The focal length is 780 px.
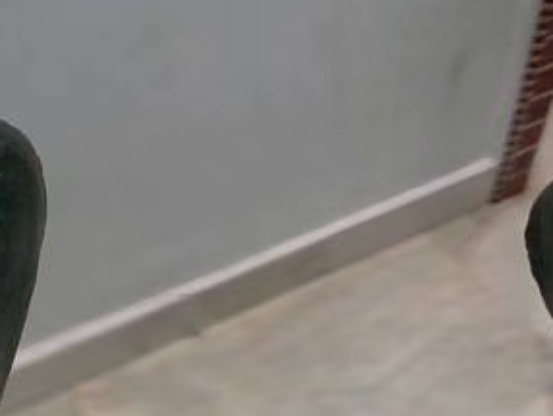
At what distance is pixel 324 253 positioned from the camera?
1.043 metres

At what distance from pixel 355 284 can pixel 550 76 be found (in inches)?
14.54

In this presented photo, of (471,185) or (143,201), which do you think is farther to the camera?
(471,185)

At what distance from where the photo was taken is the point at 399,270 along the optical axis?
1081 mm

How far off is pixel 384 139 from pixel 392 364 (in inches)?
10.88

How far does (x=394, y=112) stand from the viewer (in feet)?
3.123

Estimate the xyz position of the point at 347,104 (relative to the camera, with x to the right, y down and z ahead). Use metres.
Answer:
(0.081, -0.120, 0.903)

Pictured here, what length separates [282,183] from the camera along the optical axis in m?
0.933

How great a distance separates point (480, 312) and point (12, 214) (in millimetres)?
1004

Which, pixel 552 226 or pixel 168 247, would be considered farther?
pixel 168 247

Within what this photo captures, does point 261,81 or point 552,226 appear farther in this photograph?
point 261,81

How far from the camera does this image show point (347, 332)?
3.329 ft

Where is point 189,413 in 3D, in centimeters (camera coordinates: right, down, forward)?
(-10.5, 24.2, 93.9)

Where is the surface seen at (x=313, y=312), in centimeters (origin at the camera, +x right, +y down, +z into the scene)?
(4.5, 13.5, 103.2)

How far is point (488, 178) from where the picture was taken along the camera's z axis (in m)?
1.129

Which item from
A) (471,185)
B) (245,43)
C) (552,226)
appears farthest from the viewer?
(471,185)

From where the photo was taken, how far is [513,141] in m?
1.085

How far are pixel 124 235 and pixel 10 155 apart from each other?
2.591 ft

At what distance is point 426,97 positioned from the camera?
3.164 ft

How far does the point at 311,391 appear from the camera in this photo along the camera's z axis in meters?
0.957

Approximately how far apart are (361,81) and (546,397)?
432 millimetres

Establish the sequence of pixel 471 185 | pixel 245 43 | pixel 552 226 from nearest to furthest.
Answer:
pixel 552 226
pixel 245 43
pixel 471 185

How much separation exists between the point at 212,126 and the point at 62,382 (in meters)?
0.374
